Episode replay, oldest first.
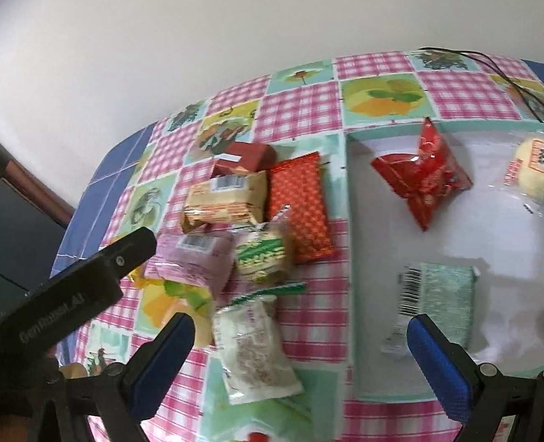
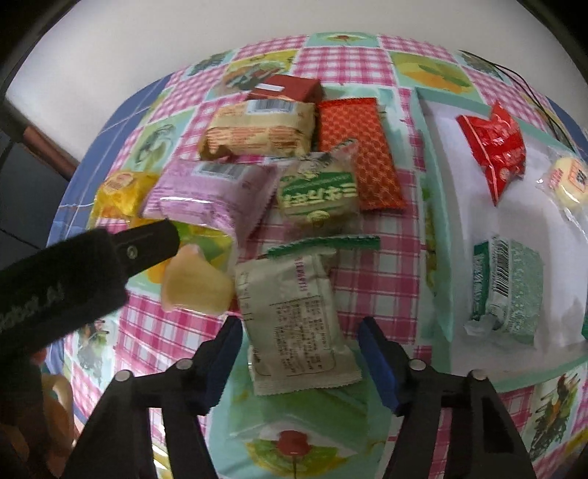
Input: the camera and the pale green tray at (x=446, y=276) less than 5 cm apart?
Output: No.
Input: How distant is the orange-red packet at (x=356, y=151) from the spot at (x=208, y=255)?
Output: 13.0 cm.
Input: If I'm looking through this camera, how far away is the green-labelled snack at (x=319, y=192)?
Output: 12.7 cm.
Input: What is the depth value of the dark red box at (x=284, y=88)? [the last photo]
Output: 17.0 cm.
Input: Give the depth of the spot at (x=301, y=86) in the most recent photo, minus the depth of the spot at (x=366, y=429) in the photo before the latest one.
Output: 4.2 cm.
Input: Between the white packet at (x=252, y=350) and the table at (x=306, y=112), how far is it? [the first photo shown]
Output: 29.3 cm.
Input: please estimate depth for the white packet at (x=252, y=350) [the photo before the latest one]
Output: 17.4 cm.
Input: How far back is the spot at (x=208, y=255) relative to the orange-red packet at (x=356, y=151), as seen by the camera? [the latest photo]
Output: 2.2 cm.
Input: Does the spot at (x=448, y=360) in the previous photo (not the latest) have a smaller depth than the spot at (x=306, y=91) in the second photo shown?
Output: Yes.
